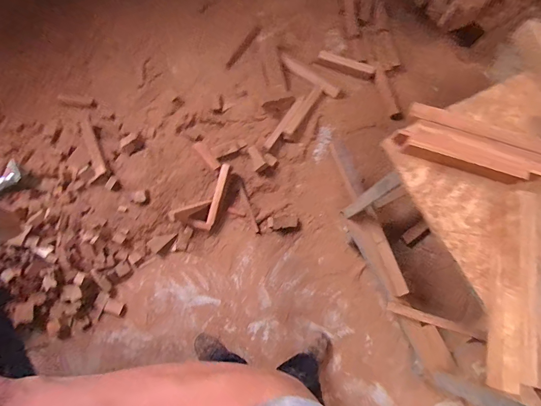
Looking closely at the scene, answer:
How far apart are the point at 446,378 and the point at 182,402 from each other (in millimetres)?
1176

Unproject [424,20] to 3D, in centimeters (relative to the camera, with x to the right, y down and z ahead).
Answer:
(73.2, -86.8, 154.5)

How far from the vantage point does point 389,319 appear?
134.7 cm

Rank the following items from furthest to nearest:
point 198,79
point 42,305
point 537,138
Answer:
point 198,79 → point 42,305 → point 537,138

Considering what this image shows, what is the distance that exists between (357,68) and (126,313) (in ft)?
4.787

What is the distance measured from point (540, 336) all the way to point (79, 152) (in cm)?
158.7

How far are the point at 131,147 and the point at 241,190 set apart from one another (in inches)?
19.41

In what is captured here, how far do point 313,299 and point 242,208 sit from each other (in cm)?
47.8

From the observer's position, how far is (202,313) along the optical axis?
129.1 cm

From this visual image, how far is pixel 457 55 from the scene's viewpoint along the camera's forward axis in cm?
160.9

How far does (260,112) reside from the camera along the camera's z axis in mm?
1463

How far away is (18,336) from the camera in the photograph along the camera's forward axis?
119.3 cm

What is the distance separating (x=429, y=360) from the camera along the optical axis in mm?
1195

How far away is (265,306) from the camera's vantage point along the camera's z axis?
4.302ft

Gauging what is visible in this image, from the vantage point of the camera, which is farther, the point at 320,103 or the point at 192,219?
the point at 320,103

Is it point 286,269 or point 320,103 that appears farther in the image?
point 320,103

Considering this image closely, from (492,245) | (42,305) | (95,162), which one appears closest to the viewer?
(492,245)

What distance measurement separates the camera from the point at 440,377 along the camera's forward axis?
1.142 m

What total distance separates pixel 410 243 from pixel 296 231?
0.491 m

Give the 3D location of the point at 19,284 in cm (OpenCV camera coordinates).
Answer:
(-92.4, 30.1, 119.9)

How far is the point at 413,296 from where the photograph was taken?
138.6 centimetres

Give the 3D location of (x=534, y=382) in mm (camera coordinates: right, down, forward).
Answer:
(455, 309, 561)
